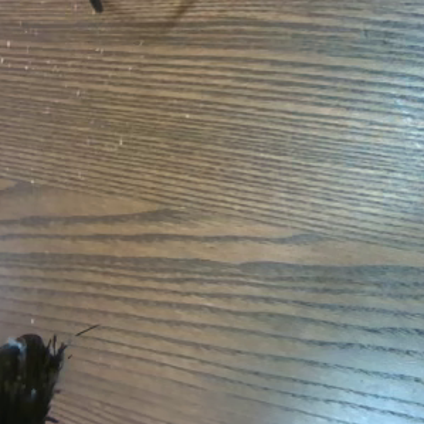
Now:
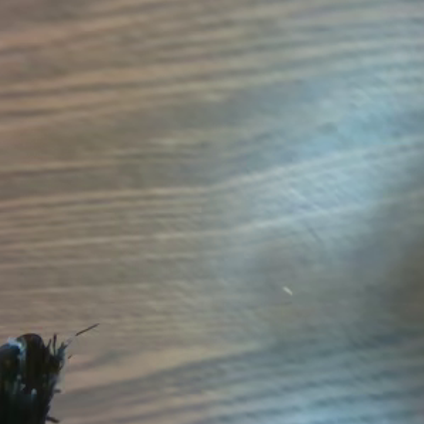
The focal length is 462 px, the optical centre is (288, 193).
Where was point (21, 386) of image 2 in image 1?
on the gripper
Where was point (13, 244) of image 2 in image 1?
[229, 98]
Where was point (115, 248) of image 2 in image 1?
[343, 125]
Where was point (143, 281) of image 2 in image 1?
[367, 167]
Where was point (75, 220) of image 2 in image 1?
[304, 85]
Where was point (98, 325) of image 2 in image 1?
[304, 202]
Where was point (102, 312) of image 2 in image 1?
[312, 190]
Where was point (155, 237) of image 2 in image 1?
[393, 121]
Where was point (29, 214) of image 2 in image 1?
[253, 69]
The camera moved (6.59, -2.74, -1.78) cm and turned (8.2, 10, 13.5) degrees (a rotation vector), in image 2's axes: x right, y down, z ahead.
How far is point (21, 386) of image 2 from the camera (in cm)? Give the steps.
In image 1: it moves with the camera, so can't triangulate
Depth by eye ≈ 8.0 cm
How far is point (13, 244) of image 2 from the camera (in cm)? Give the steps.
In image 1: (229, 98)
Lens distortion: small
With the camera's turn undone = (229, 98) rotated by (-8.2, -10, -13.5) degrees = (133, 189)
Parallax in x = 133 − 13 = 120 px
Pixels from centre = 133 − 288 = -155 px
Depth = (focal length × move right − pixels from centre × move ahead) ÷ parallax = (462 × 6.59 − (-155) × (-1.78)) ÷ 120 = (3044.58 − 275.9) ÷ 120 = 2768.68 ÷ 120 = 23.1 cm
